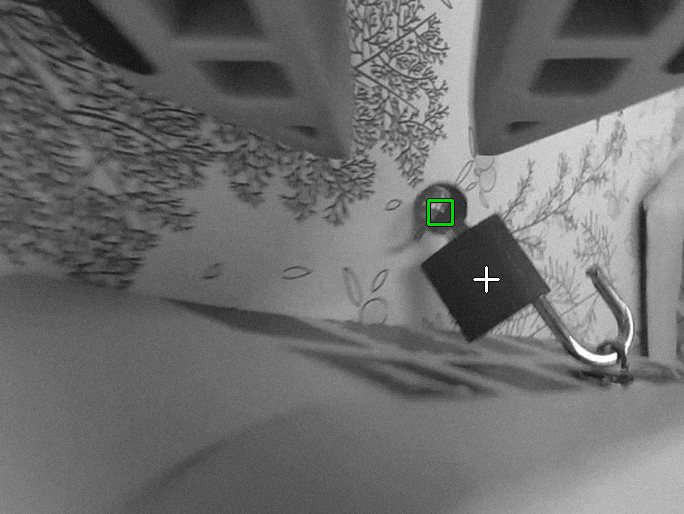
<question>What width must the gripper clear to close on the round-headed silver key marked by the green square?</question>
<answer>1.4 cm</answer>
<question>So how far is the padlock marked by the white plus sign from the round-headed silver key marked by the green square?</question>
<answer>2.8 cm</answer>
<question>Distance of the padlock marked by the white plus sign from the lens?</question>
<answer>12.9 cm</answer>
